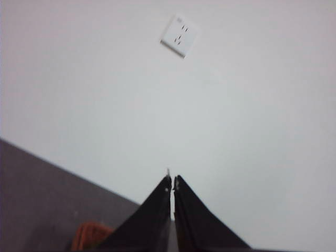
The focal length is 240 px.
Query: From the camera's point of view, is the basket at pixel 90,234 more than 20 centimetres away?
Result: Yes
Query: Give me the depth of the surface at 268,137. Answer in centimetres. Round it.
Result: ~85 centimetres
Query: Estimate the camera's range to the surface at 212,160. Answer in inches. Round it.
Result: ~32 inches
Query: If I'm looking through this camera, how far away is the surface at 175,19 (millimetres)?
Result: ~714 millimetres
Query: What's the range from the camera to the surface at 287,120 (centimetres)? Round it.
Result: ~85 centimetres
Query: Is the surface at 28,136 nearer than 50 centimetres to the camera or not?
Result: No
